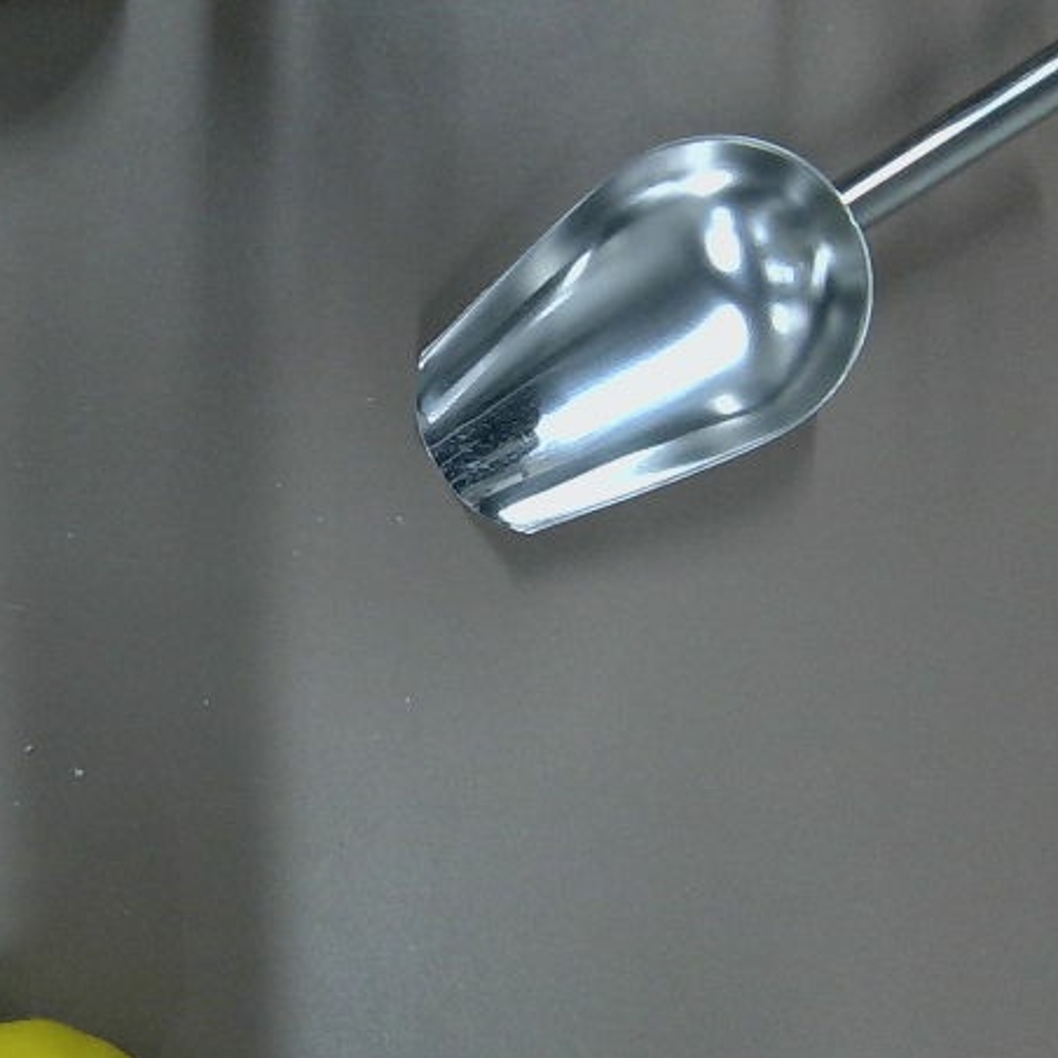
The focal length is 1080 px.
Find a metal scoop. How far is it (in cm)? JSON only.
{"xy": [684, 319], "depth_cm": 34.6}
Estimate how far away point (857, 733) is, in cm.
37.2
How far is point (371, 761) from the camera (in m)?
0.375
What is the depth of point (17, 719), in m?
0.378
